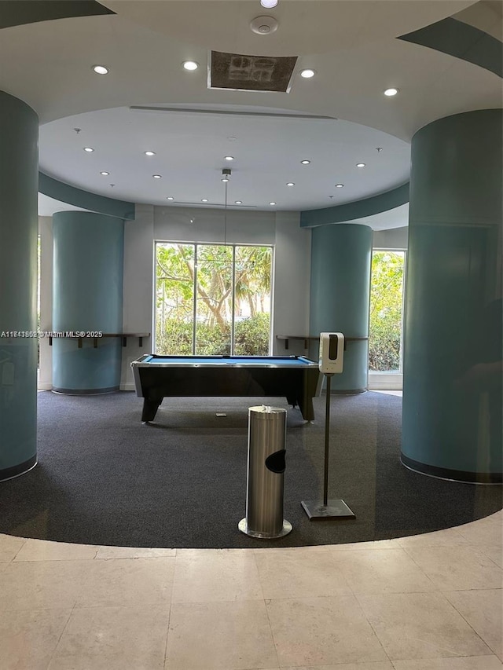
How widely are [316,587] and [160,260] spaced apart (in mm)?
6216

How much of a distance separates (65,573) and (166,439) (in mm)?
2632

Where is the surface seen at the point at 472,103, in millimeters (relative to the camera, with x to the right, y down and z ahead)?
(1825, -1913, 3771)

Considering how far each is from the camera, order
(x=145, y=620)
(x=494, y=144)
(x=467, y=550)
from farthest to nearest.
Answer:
(x=494, y=144) → (x=467, y=550) → (x=145, y=620)

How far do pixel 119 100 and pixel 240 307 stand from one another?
2201 mm

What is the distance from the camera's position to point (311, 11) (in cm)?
214

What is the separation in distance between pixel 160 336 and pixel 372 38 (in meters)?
6.03

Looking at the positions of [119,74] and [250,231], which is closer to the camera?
[119,74]

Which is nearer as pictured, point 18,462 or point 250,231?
point 18,462

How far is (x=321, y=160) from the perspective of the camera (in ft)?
18.3

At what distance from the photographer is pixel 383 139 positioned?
4.96 meters

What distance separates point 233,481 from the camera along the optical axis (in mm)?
3869

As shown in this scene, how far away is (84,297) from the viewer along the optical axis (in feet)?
25.4

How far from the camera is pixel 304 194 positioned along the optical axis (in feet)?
18.5

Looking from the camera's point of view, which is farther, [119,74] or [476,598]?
[119,74]

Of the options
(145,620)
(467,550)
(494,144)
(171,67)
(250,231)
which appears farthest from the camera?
(250,231)

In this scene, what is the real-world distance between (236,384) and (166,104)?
3.05 metres

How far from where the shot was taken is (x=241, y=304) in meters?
4.89

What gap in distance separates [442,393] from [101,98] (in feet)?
12.7

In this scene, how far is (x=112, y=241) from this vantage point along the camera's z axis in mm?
8078

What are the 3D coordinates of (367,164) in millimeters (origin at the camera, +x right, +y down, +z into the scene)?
(1420, -2088, 5598)

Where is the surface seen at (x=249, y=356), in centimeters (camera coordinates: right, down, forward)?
(-2, 27, 568)

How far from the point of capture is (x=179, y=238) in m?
7.50
